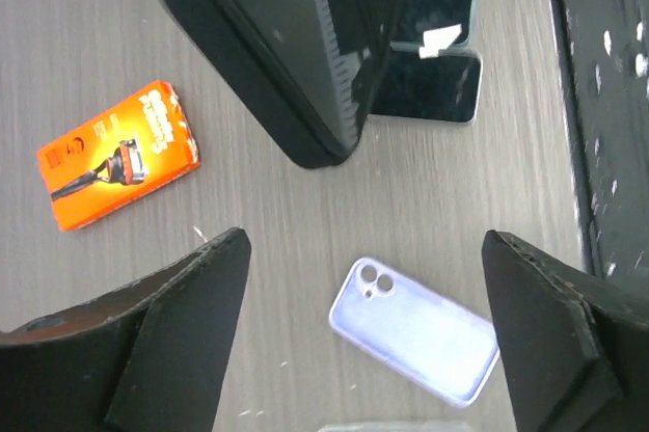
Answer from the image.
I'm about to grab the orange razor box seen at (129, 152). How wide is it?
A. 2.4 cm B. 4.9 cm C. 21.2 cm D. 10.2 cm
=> D
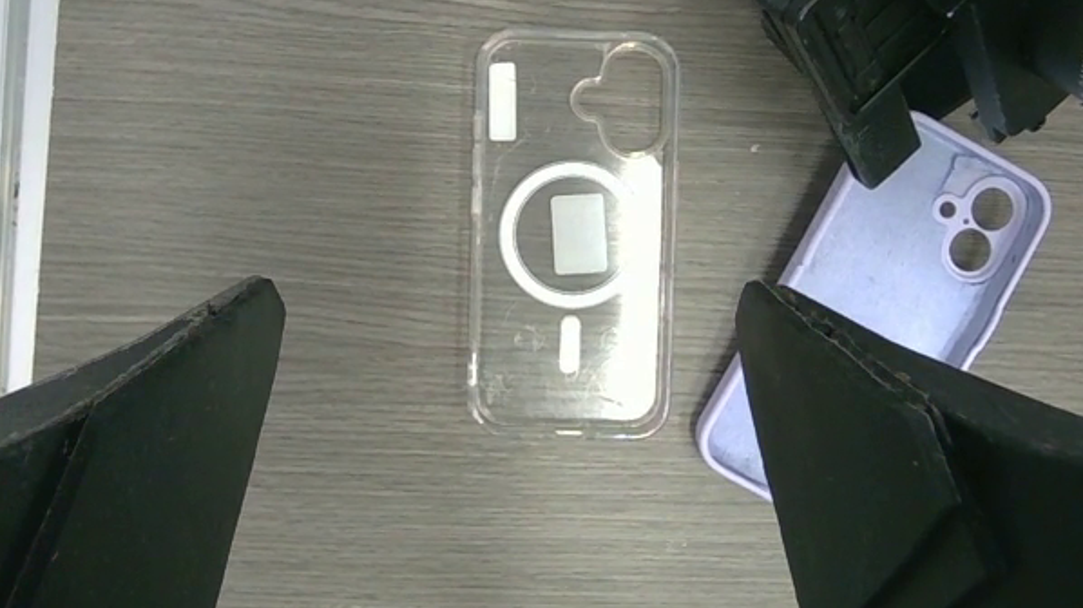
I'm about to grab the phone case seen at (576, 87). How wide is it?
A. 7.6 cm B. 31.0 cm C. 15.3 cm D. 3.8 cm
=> A
